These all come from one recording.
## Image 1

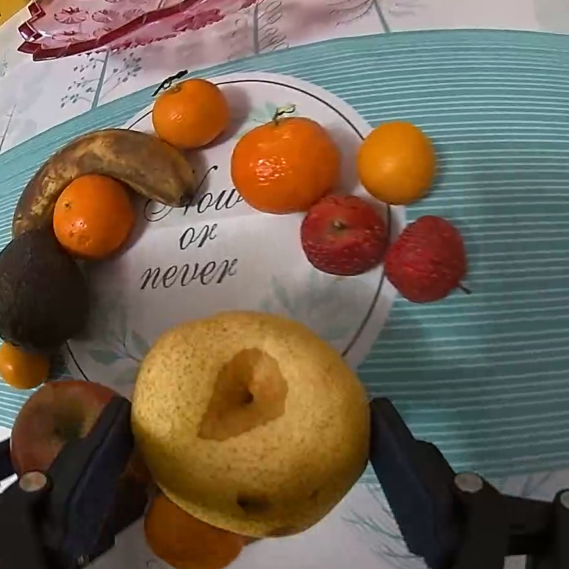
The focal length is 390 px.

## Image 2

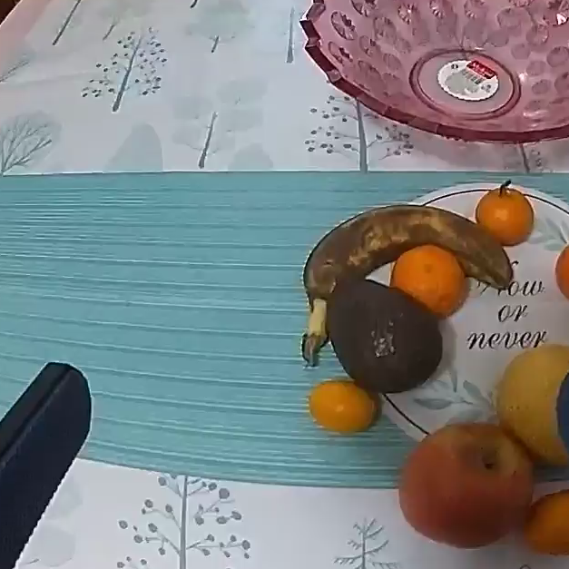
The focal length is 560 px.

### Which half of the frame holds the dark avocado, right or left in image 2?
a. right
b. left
a. right

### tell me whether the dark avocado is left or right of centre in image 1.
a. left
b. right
a. left

